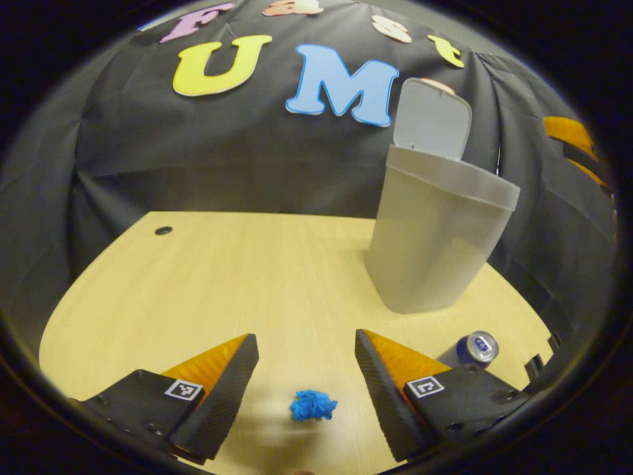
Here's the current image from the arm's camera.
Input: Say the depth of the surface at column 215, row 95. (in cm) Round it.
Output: 45 cm
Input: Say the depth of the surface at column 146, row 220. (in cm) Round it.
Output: 55 cm
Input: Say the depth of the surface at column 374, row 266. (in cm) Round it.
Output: 42 cm
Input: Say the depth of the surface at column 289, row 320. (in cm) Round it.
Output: 31 cm
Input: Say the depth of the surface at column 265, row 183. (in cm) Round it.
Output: 65 cm
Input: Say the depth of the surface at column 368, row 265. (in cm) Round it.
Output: 46 cm
